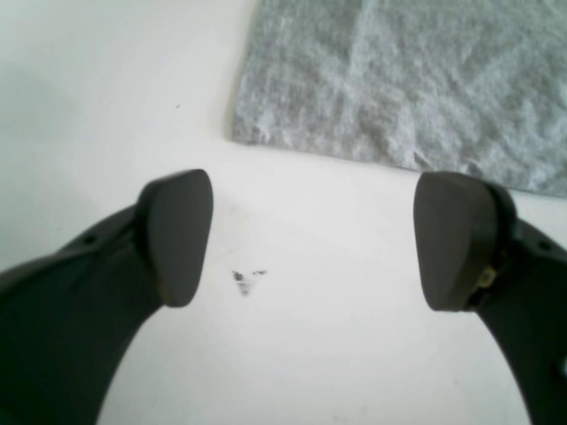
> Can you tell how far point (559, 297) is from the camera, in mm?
about 55 mm
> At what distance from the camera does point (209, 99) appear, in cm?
about 22.0 cm
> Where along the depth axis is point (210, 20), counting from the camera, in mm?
about 241 mm
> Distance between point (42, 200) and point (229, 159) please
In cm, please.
about 11.1 cm
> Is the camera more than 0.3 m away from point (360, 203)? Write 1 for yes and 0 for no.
0
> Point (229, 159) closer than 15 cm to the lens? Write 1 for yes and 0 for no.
0
